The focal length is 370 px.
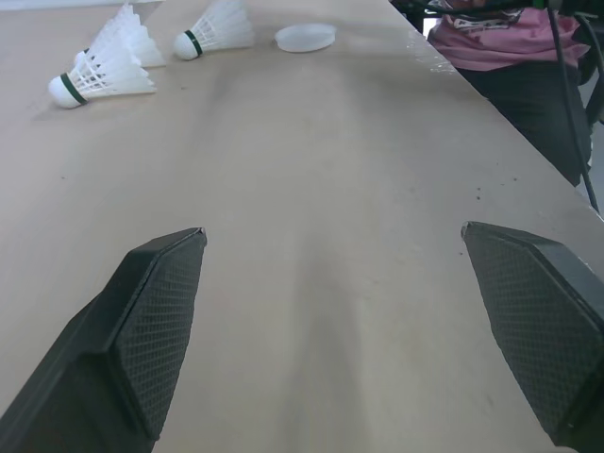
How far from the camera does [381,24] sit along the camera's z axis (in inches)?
21.26

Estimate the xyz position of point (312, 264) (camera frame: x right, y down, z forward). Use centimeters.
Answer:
(0.5, 1.8, 17.2)

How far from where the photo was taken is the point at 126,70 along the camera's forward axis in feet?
0.964

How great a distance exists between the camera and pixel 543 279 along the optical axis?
68mm

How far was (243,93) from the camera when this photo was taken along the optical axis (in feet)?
1.056

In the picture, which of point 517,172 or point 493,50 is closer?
point 517,172

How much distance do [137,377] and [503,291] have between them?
7.6 cm

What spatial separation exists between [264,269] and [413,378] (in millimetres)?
78

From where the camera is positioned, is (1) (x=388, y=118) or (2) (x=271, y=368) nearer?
(2) (x=271, y=368)

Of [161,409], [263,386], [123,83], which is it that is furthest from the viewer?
[123,83]

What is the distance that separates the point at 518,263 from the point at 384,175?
154mm

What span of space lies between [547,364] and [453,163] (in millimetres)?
185

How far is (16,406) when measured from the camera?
5.1 centimetres

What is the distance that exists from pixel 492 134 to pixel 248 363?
0.751 ft

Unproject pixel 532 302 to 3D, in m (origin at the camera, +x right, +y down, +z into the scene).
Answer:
(0.044, 0.015, 0.071)

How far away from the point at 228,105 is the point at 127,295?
269 mm

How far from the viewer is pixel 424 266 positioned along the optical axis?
0.169 metres

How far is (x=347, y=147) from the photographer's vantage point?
9.86 inches

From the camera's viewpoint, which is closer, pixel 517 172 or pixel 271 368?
pixel 271 368

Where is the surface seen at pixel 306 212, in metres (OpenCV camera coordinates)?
(0.002, -0.007, 0.200)

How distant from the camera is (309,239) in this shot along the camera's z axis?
0.607 ft

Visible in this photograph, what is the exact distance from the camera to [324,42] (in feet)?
1.336

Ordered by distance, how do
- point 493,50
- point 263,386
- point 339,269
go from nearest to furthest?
point 263,386
point 339,269
point 493,50
